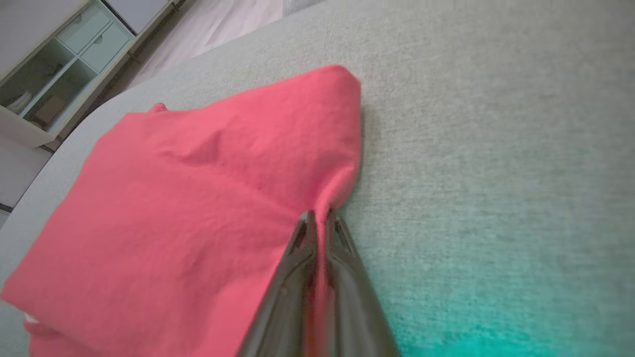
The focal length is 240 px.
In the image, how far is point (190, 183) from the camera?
4.13 inches

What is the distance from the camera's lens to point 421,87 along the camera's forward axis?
0.397 ft

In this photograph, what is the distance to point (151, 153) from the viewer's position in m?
0.117

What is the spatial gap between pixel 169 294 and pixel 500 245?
0.117m

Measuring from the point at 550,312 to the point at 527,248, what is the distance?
19 millimetres

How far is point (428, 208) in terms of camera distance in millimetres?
93

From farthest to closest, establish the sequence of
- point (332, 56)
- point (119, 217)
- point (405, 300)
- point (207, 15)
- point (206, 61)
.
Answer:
point (207, 15) > point (206, 61) > point (332, 56) > point (119, 217) > point (405, 300)

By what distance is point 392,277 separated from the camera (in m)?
0.088

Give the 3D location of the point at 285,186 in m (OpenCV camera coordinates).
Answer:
(-0.013, -0.005, 0.100)

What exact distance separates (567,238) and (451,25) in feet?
0.421

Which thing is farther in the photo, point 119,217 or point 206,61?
point 206,61

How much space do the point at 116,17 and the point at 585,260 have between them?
2.559 metres

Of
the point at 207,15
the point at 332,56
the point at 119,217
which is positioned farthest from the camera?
the point at 207,15

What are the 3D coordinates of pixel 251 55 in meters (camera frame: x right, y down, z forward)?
(-0.061, -0.133, 0.225)

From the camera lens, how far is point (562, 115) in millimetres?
89

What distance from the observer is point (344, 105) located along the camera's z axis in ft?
0.351

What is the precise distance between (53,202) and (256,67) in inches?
11.10

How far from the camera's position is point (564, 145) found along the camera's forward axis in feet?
0.276

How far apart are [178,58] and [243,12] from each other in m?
0.530

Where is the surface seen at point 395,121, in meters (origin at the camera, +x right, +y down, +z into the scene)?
(0.037, -0.037, 0.117)

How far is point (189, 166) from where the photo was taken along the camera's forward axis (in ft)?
0.358

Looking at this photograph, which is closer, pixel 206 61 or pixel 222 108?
pixel 222 108
